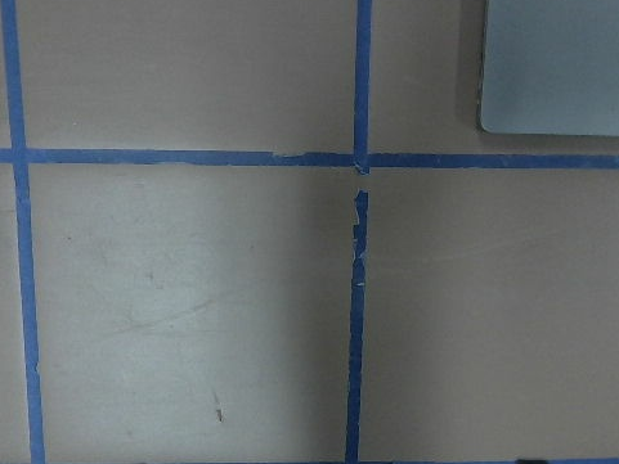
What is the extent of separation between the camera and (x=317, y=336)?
448mm

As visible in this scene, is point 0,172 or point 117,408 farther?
point 117,408

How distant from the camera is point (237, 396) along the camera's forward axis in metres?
0.450

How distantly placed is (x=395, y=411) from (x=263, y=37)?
0.966 ft

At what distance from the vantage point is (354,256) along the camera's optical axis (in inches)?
17.42

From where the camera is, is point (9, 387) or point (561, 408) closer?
point (9, 387)

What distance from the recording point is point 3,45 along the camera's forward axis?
403mm

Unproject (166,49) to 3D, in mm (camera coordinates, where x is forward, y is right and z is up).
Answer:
(413, -98, 125)

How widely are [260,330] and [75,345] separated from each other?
139mm

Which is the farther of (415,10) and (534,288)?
(534,288)

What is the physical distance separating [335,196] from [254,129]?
0.075 meters

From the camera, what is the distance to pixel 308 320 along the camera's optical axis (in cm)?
44.6

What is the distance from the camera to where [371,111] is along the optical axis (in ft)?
1.409

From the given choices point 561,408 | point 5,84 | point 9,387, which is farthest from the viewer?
point 561,408

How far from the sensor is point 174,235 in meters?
0.430

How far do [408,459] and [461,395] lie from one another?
0.217 ft

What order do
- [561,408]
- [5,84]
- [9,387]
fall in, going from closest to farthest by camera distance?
[5,84], [9,387], [561,408]

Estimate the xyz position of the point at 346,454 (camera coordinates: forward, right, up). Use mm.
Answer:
(463, 29, -175)

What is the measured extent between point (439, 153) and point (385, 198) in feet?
0.163

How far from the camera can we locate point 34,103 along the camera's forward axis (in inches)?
16.14

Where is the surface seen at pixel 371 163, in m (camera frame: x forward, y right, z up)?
(0.434, 0.044, 0.049)

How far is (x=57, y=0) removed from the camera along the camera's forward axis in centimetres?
40.3

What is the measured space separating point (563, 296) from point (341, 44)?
9.80 inches
